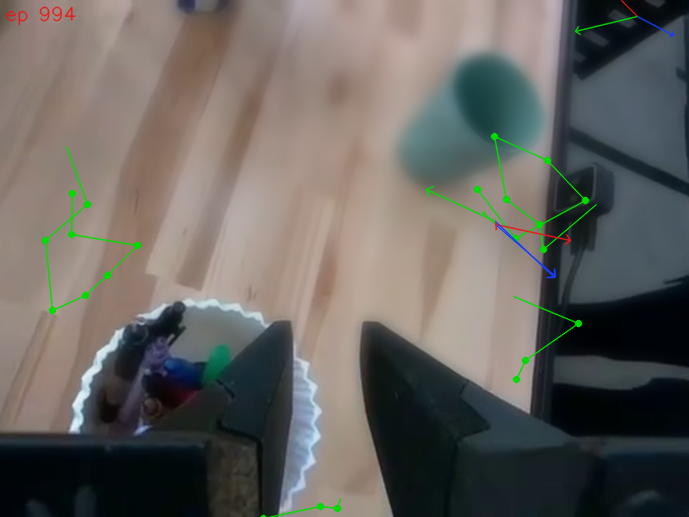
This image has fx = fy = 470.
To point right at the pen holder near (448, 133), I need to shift 11.5 cm to the right and 2.6 cm up.
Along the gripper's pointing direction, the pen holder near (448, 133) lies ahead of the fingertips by 28.6 cm.
